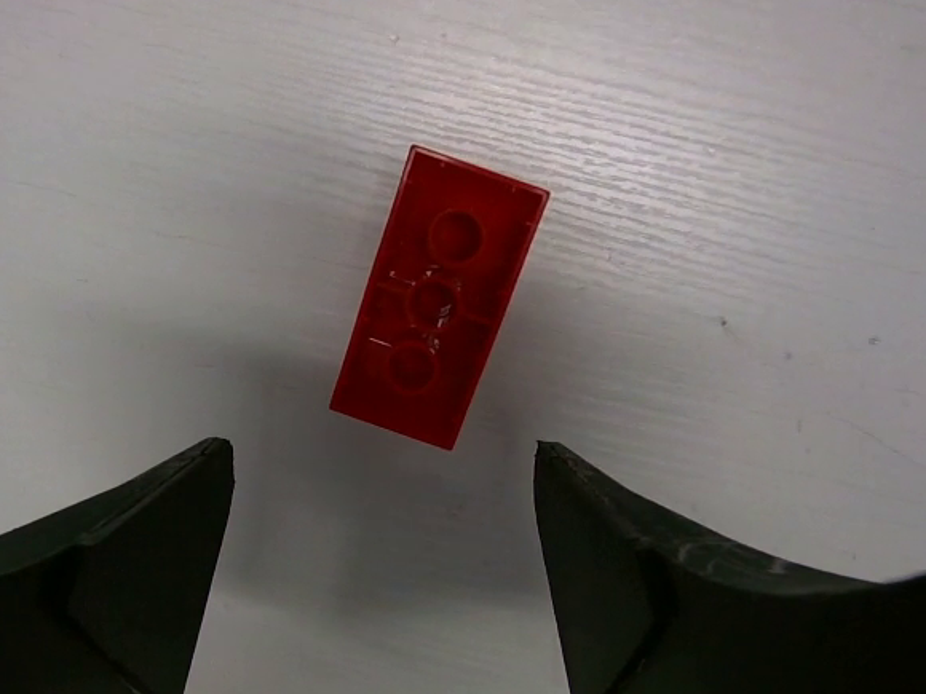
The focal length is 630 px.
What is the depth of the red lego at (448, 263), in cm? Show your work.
True span ~ 6.4 cm
Endpoints: (391, 430), (481, 168)
Apparent span = sqrt((481 - 391)**2 + (430 - 168)**2) = 277 px
Distance from the camera = focal length * true span / apparent span = 630 * 6.4 / 277 = 14.6 cm
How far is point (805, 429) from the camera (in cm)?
16.2
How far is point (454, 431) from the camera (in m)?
0.15
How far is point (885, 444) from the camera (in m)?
0.16
